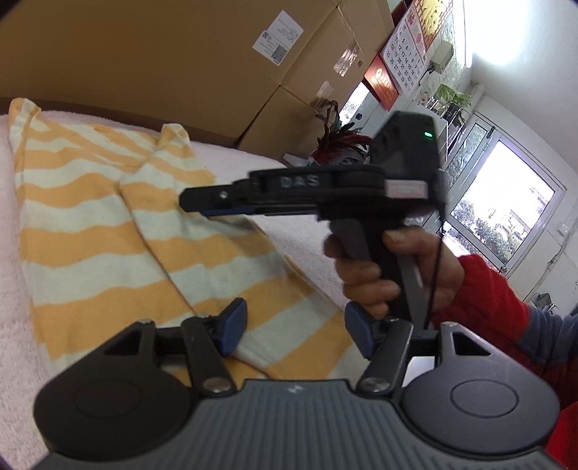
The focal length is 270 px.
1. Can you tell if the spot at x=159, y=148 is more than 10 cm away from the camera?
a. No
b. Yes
b
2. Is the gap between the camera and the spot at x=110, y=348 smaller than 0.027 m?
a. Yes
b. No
b
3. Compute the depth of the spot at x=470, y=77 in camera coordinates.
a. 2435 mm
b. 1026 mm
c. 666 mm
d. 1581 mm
d
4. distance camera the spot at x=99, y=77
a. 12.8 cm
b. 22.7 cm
b
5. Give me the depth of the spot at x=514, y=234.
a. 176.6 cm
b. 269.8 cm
a
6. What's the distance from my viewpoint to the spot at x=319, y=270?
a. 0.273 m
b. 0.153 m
a
